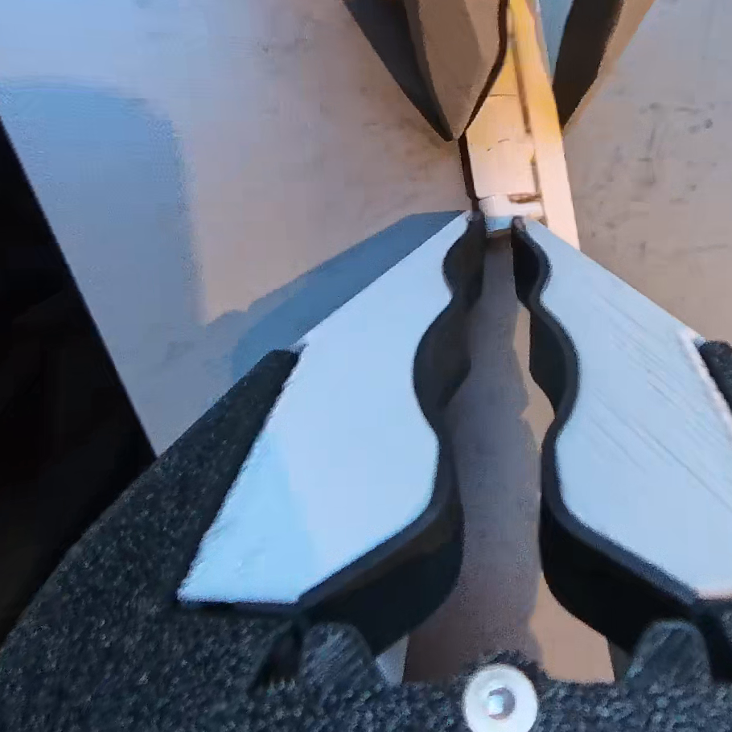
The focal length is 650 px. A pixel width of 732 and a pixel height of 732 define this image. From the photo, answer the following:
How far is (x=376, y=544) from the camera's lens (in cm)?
7.2

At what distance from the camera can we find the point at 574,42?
0.133 meters

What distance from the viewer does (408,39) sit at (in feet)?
0.482

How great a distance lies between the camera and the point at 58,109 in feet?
0.443

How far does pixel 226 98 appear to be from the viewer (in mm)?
140

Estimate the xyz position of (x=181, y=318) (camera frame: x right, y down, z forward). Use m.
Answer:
(-0.034, -0.011, 0.139)

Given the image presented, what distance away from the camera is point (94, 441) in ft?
0.825

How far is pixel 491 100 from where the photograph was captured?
0.470 ft

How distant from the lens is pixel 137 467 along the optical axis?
0.855ft

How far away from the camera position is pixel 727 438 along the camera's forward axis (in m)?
0.075
